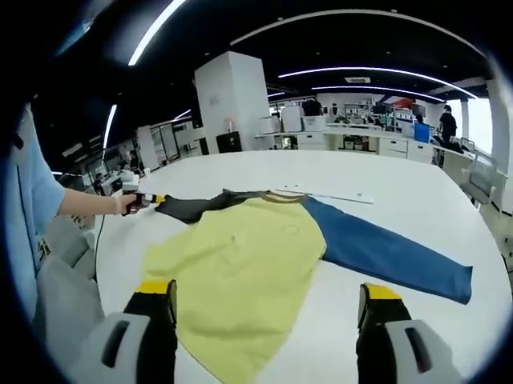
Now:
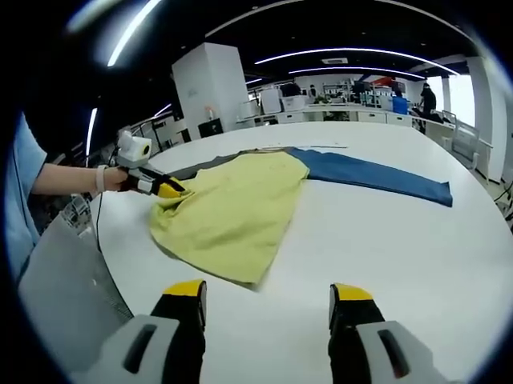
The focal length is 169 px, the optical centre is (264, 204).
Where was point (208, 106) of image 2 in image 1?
[227, 117]
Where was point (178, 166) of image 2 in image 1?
[186, 190]
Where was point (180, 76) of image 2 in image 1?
[202, 83]
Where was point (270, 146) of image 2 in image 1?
[285, 188]
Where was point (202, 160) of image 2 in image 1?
[210, 191]
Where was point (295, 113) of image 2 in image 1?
[315, 133]
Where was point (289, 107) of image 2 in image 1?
[310, 127]
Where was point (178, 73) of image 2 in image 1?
[200, 80]
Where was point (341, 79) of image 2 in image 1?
[363, 99]
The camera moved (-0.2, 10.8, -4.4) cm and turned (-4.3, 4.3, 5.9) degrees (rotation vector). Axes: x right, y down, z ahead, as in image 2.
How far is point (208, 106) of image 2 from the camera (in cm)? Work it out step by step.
Same point in image 1: (227, 117)
Lens distortion: too large to triangulate
Estimated depth ≈ 259.2 cm
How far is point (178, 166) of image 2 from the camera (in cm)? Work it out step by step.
Same point in image 1: (186, 190)
Lens distortion: too large to triangulate
Estimated depth ≈ 69.5 cm
